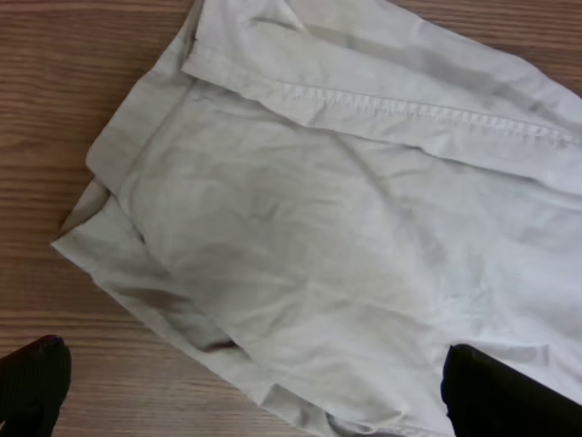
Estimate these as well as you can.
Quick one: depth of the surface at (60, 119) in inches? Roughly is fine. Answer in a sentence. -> The estimated depth of the surface at (60, 119) from the camera is 10 inches.
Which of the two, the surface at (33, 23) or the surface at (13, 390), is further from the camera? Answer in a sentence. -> Ranking the surface at (33, 23) and the surface at (13, 390) by depth, the farther comes out as the surface at (33, 23).
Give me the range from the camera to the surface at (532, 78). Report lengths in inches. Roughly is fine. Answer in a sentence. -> The surface at (532, 78) is at a depth of 12 inches.
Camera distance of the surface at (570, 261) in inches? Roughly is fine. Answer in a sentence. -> The camera sees the surface at (570, 261) at a depth of 13 inches.
